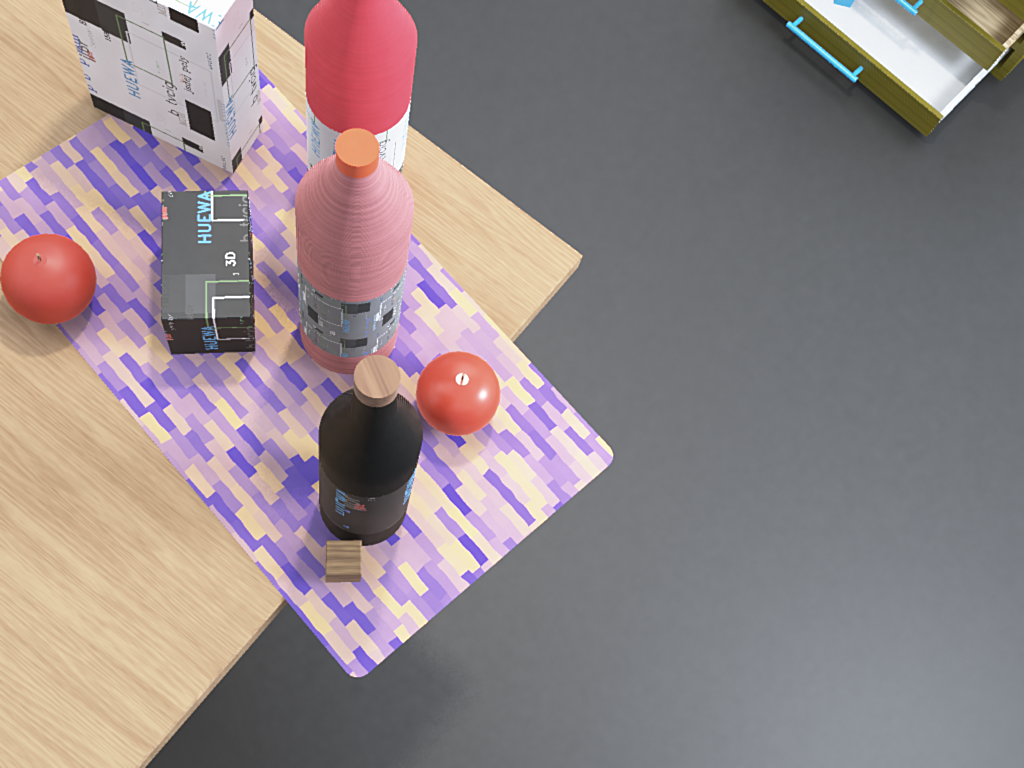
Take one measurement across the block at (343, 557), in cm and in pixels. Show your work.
Real size ≈ 3.4 cm
Edge pixels: (343, 540), (343, 581)
Size in pixels = 581 - 540 = 41 px
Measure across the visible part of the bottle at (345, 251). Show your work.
Real size ≈ 8.4 cm
Edge pixels: (297, 251), (408, 251)
Size in pixels = 408 - 297 = 111 px
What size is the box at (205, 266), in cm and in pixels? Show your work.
Real size ≈ 14.0 cm
Edge pixels: (204, 191), (208, 352)
Size in pixels = √((208 - 204)² + (352 - 191)²) = 161 px
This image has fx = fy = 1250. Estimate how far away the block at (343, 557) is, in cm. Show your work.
Depth = focal length × real size / size in pixels = 1250 × 3.4 / 41 = 103.7 cm
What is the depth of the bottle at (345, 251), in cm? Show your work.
Depth = focal length × real size / size in pixels = 1250 × 8.4 / 111 = 94.6 cm
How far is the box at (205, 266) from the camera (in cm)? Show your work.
Depth = focal length × real size / size in pixels = 1250 × 14.0 / 161 = 108.7 cm
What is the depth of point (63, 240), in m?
1.06
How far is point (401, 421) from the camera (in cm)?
87.2
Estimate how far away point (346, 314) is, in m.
1.00
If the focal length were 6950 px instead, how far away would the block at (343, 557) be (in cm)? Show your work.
Depth = focal length × real size / size in pixels = 6950 × 3.4 / 41 = 576.3 cm
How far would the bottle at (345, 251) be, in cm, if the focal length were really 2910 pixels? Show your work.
Depth = focal length × real size / size in pixels = 2910 × 8.4 / 111 = 220.2 cm
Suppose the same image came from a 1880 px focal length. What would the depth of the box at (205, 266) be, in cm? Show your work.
Depth = focal length × real size / size in pixels = 1880 × 14.0 / 161 = 163.5 cm
